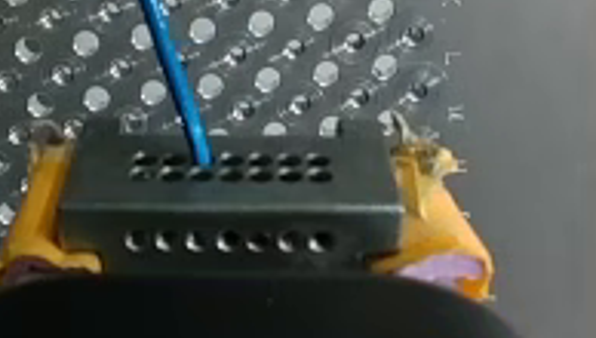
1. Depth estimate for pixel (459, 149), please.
around 32.7 cm
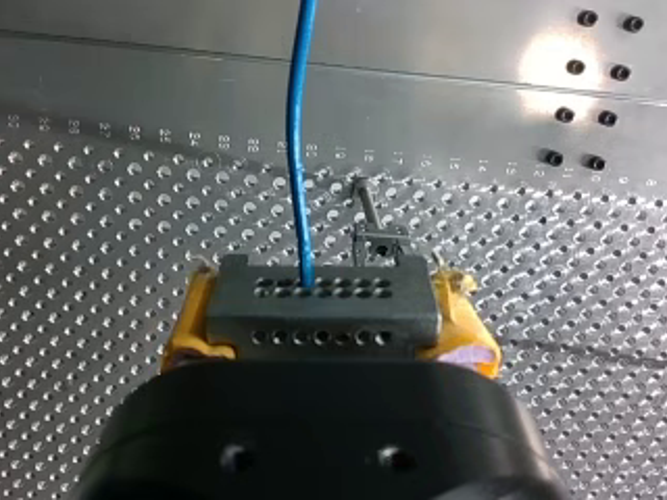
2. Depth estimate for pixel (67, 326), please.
around 46.9 cm
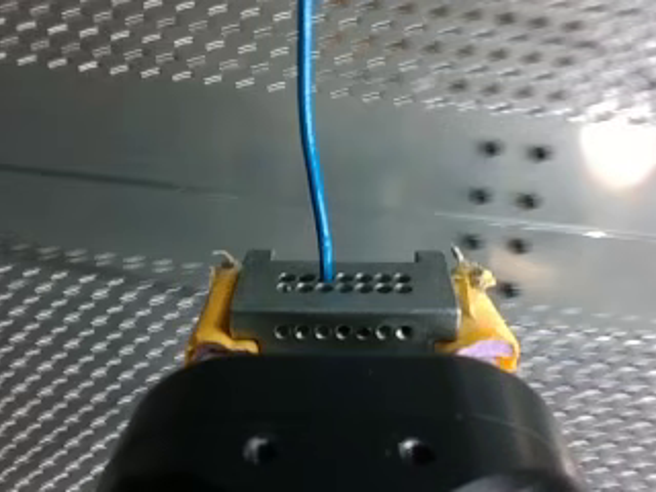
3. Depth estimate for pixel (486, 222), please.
around 39.5 cm
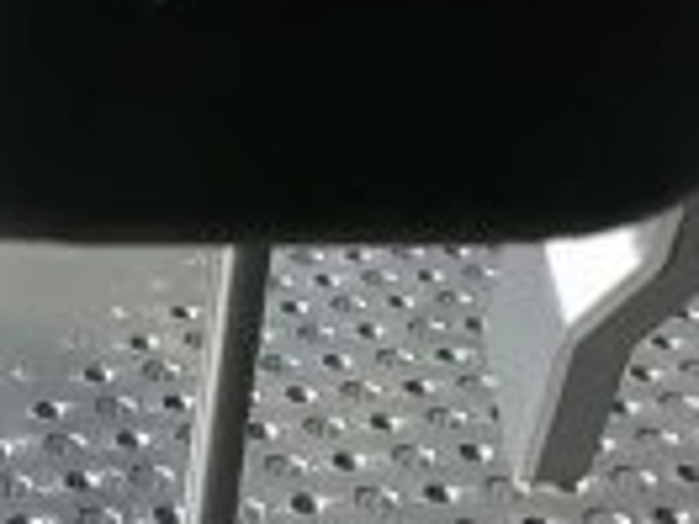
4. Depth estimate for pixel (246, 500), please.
around 31.3 cm
